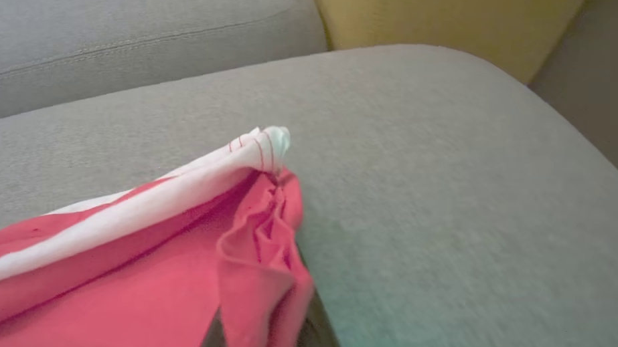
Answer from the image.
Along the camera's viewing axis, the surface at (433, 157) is 0.213 m out.
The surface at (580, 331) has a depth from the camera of 0.149 m.
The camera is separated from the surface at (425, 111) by 0.245 m.
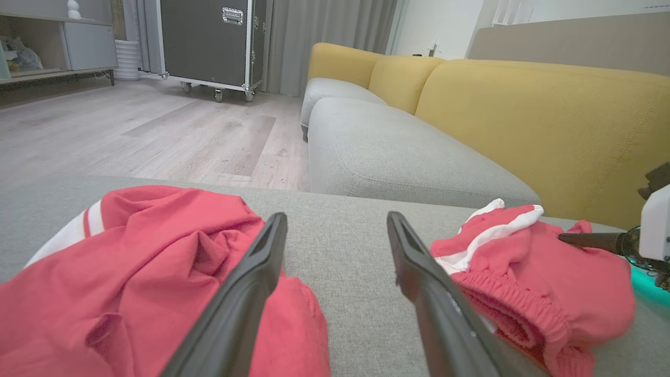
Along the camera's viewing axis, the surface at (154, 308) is 0.114 m out.
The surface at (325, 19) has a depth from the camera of 2.906 m.
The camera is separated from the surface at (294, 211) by 0.296 m.
